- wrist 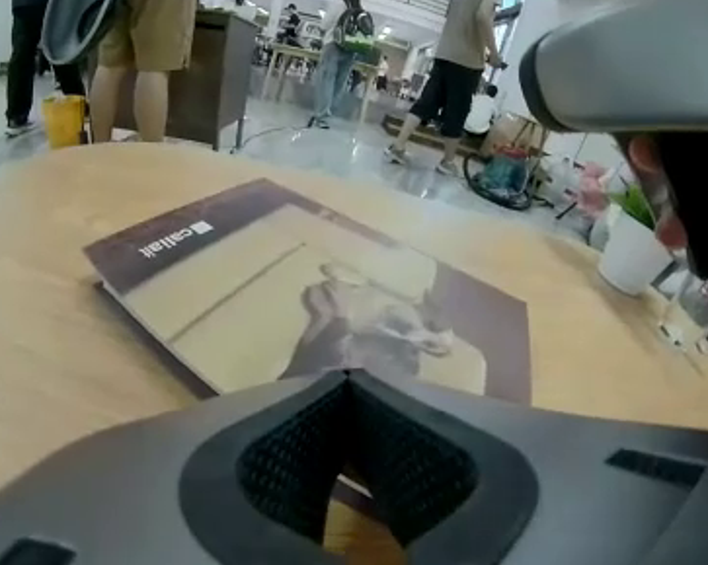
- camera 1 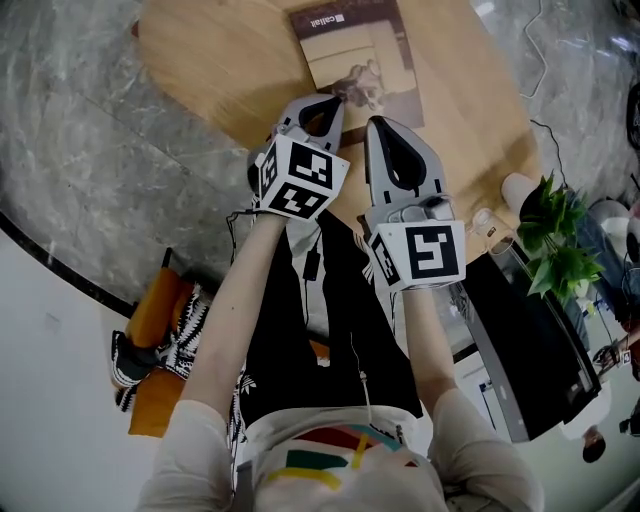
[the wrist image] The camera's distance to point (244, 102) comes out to 1.4m.
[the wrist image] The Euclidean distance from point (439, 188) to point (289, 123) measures 1.6m.
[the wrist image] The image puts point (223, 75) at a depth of 1.0m.
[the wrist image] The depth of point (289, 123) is 2.6m.
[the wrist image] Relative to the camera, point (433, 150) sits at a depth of 3.3m.
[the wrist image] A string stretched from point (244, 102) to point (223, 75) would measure 0.4m.
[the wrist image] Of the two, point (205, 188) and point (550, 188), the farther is point (550, 188).
